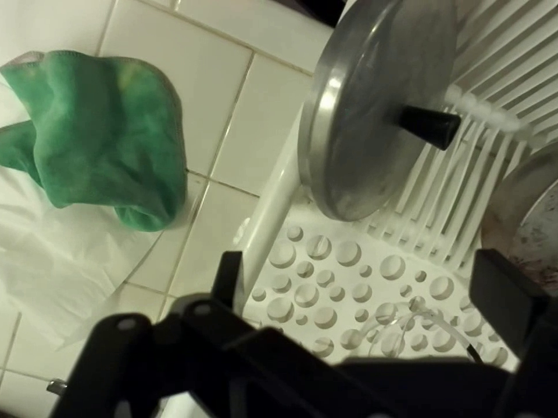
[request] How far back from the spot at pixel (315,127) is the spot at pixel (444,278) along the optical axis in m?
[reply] The spot at pixel (444,278) sits 0.156 meters further back.
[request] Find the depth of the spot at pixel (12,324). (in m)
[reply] The camera is 0.372 meters from the spot at pixel (12,324).
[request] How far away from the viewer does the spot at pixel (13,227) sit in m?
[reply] I'd estimate 0.345 meters.
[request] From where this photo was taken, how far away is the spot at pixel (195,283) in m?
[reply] I'd estimate 0.386 meters.
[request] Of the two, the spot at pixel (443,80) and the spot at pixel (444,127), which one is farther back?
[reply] The spot at pixel (443,80) is further away.
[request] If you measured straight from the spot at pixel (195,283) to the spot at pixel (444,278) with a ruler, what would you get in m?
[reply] Approximately 0.230 meters.
